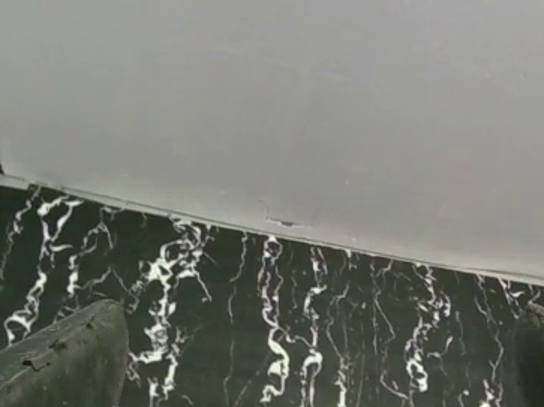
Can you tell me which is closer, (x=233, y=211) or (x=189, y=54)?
(x=189, y=54)

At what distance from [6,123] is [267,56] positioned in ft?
1.086

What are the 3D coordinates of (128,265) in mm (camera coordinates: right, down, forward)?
(-169, 75, 784)

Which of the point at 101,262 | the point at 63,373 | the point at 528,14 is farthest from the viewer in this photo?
the point at 101,262

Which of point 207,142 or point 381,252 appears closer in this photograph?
point 207,142

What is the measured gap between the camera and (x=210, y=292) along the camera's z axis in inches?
30.67

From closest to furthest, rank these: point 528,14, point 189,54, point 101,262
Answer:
point 528,14, point 189,54, point 101,262

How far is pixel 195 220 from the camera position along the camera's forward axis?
0.856 meters

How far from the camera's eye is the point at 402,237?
2.922 ft

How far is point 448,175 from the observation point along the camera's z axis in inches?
32.14

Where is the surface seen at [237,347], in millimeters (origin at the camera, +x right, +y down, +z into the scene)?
(-38, 164, 734)

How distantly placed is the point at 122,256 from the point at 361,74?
1.163ft

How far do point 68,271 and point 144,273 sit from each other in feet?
0.279

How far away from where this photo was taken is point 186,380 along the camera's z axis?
2.268ft

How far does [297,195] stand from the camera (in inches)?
33.52

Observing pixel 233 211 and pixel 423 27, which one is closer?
pixel 423 27

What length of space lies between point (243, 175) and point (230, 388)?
0.274m

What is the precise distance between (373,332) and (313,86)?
1.003 feet

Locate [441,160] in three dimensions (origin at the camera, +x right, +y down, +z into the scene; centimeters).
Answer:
(21.3, -5.3, 80.0)

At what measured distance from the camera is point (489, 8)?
668 mm

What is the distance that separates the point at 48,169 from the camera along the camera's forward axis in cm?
85.4

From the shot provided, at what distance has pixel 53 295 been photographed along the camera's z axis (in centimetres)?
73.4

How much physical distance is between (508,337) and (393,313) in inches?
6.39
